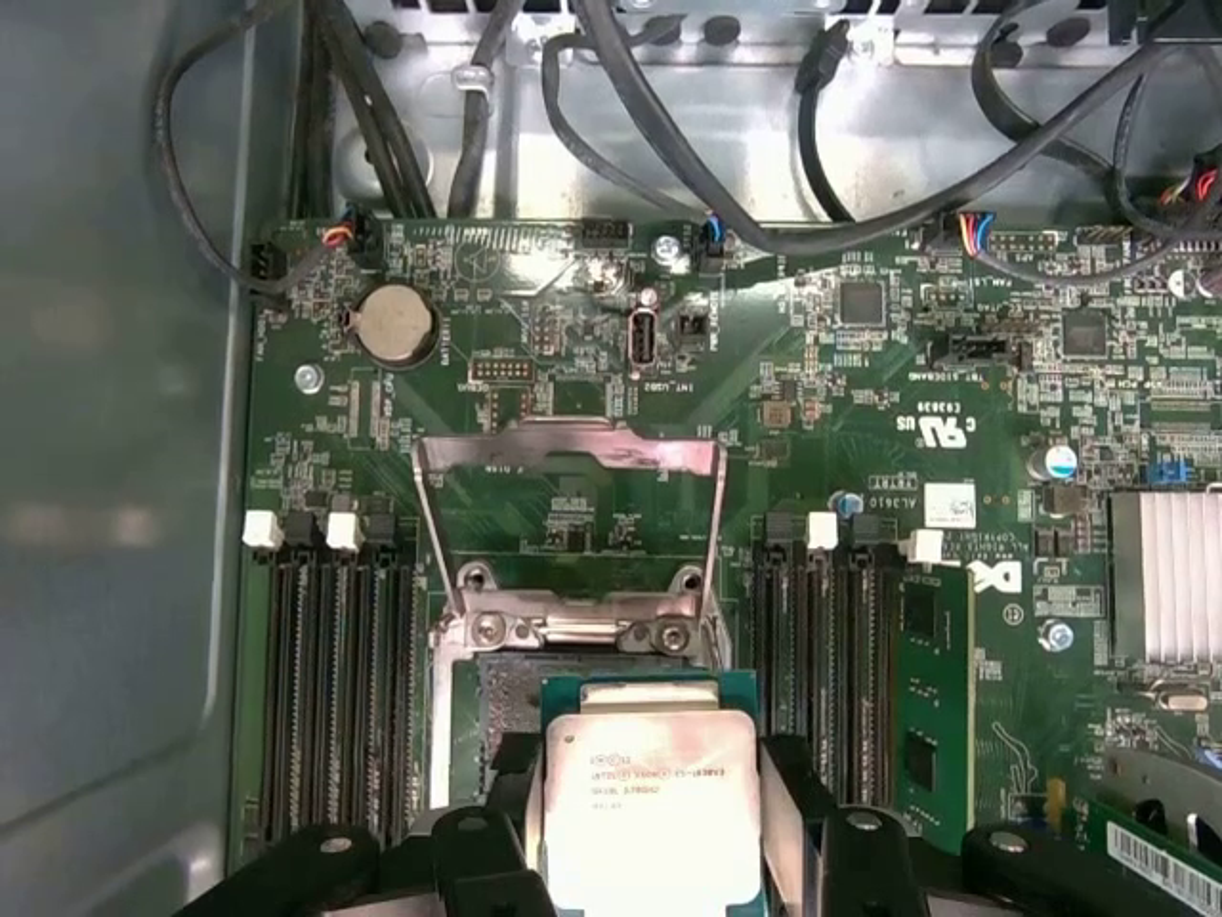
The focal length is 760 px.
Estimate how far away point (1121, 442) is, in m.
0.194
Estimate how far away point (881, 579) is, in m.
0.187
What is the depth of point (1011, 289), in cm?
19.8
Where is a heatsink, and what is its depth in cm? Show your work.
Location: (1165, 533)
Edge pixels: (1165, 493), (1165, 661)
Size in pixels = 661 - 493 = 168 px
Real size ~ 4.1 cm
Depth = focal length * real size / size in pixels = 760 * 4.1 / 168 = 18.5 cm
